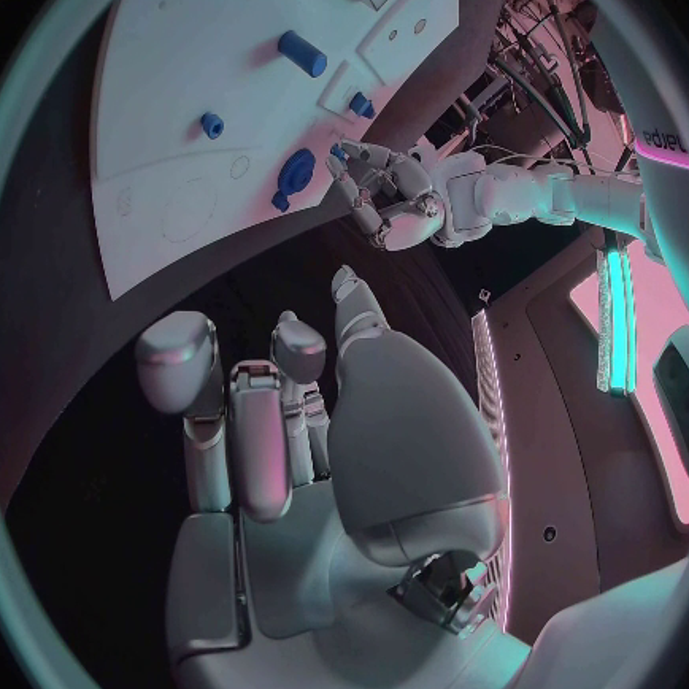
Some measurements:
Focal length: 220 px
Please report the distance between the lens and the spot at <516, 396>. Report lengths in centimetres. 168.1
Quick check: how far is the spot at <240, 196> from the spot at <404, 265>? Report lengths in centimetres. 163.6
does the spot at <307, 207> exceed 90 centimetres in distance from the camera no
depth from camera for the spot at <359, 121>
Report lengths in centimetres. 27.5
